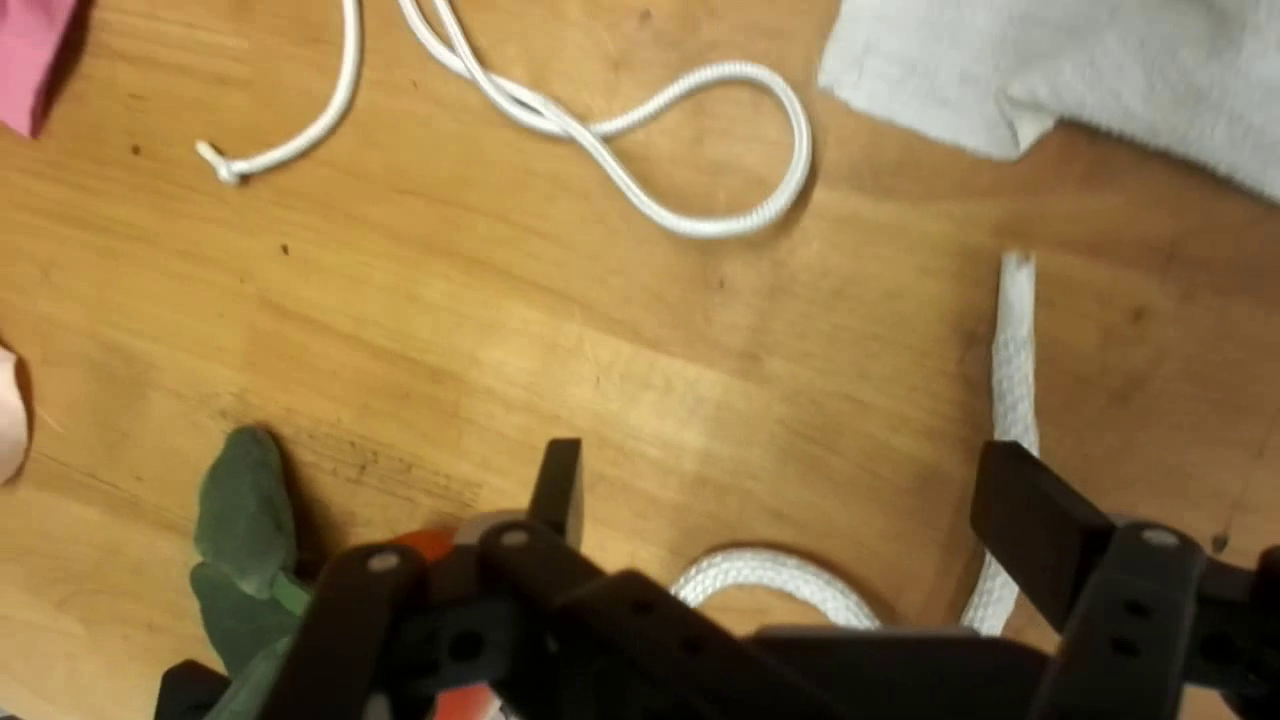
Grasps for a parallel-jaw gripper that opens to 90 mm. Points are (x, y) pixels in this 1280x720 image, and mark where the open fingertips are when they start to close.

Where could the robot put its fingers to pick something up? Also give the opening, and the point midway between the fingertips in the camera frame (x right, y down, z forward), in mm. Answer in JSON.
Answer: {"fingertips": [[765, 614], [791, 519]], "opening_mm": 41, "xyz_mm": [53, 80, 287]}

